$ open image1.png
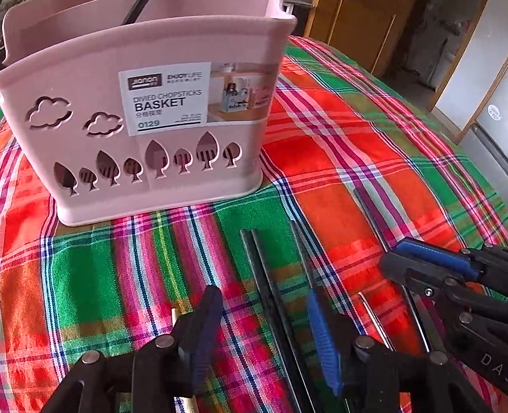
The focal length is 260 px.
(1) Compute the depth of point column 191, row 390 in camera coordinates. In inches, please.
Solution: 2.4
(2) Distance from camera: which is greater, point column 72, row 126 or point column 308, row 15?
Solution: point column 308, row 15
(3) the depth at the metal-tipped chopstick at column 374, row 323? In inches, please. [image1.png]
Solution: 4.8
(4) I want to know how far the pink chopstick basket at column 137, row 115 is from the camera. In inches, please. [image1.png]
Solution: 4.0
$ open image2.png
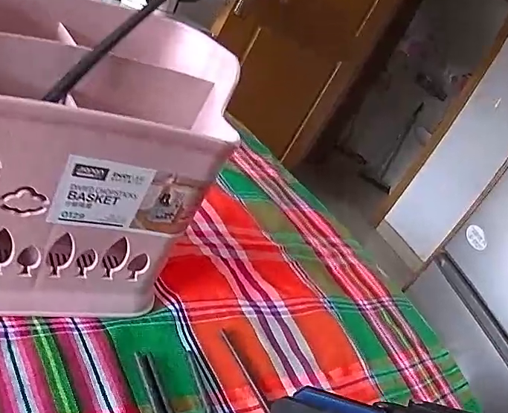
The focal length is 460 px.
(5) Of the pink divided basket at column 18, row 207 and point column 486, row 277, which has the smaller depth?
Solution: pink divided basket at column 18, row 207
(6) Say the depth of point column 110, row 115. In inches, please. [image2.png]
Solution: 6.4
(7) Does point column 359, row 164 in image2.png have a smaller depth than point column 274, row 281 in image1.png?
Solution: No
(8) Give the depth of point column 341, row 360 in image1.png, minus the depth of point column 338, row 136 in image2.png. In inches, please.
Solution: -137.0
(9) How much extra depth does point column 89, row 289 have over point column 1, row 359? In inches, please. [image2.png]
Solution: 1.8
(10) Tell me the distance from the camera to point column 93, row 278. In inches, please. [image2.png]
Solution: 8.4
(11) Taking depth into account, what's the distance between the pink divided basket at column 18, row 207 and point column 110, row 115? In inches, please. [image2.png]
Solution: 2.1
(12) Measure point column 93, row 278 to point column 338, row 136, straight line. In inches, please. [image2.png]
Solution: 136.5
